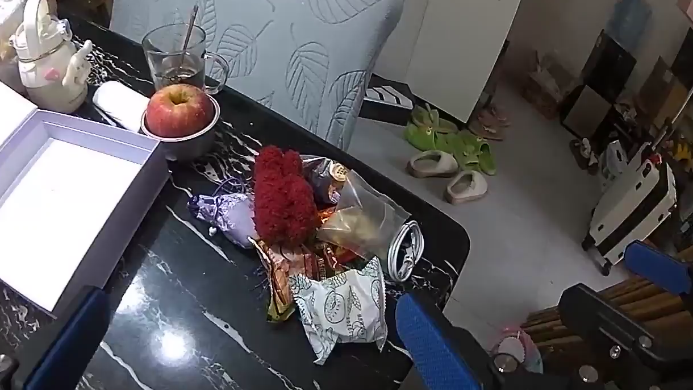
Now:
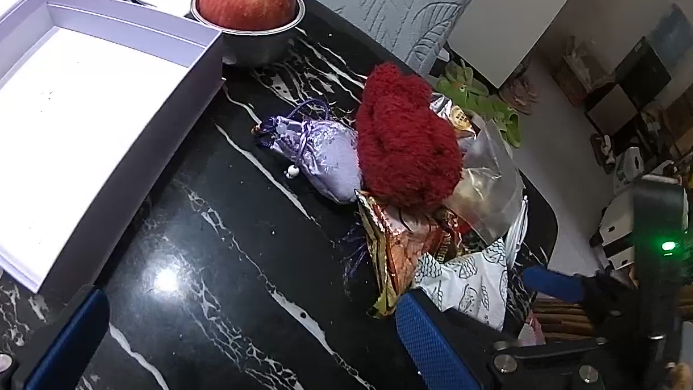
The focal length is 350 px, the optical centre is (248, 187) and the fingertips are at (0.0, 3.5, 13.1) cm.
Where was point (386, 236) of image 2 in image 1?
[271, 265]
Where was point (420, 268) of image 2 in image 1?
[294, 283]
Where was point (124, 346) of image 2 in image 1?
[108, 352]
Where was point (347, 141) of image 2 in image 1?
[246, 205]
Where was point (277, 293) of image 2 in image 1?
[208, 312]
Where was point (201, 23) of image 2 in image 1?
[147, 135]
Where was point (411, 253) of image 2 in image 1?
[290, 274]
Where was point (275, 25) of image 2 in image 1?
[195, 131]
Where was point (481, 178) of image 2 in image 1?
[353, 214]
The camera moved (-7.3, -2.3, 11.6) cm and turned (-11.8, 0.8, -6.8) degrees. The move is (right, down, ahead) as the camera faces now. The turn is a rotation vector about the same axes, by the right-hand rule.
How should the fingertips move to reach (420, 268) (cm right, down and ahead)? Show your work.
In image 1: (294, 283)
Lens distortion: too large to triangulate
Depth: about 18.6 cm
Right of the camera: about 10.2 cm
Down from the camera: about 4.8 cm
From the fingertips = (right, down, depth) - fingertips = (10.2, 4.8, 18.6) - (0.0, 3.5, 13.1) = (10.2, 1.3, 5.5) cm
Between the fingers? no
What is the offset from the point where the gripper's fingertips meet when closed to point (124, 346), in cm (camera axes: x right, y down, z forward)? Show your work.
In image 1: (108, 352)
Lens distortion: too large to triangulate
Depth: about 20.1 cm
Right of the camera: about -8.1 cm
Down from the camera: about 10.4 cm
From the fingertips = (right, down, depth) - fingertips = (-8.1, 10.4, 20.1) - (0.0, 3.5, 13.1) = (-8.1, 6.9, 7.0) cm
Between the fingers? no
